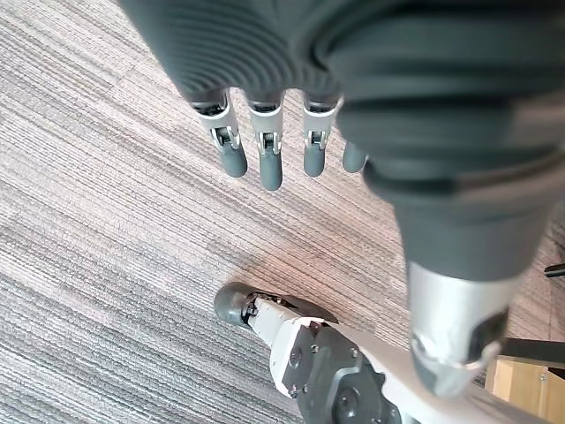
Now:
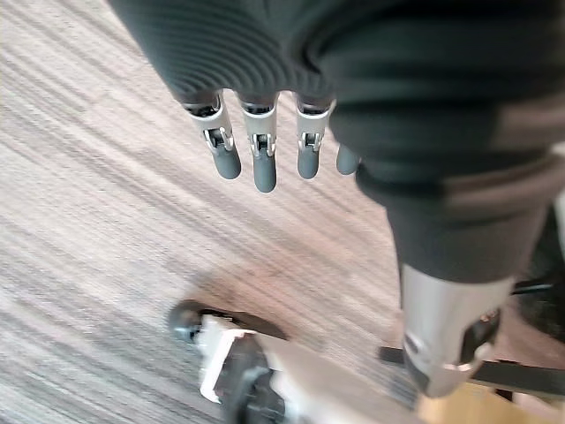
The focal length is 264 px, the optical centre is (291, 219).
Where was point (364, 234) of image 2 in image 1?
hidden
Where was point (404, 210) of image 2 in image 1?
on the gripper
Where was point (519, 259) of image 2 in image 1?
on the gripper
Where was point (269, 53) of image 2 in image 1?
on the gripper
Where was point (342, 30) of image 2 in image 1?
on the gripper
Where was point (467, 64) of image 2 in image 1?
on the gripper
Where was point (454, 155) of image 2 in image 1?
on the gripper
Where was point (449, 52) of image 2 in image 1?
on the gripper
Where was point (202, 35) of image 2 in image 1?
on the gripper
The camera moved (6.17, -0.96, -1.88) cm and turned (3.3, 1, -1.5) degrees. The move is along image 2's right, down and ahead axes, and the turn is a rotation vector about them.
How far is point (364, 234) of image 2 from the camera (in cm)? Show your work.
Same point in image 1: hidden, so can't triangulate
Estimated depth ≈ 51.2 cm
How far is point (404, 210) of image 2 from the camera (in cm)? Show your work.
Same point in image 1: it moves with the camera, so can't triangulate
Estimated depth ≈ 5.4 cm
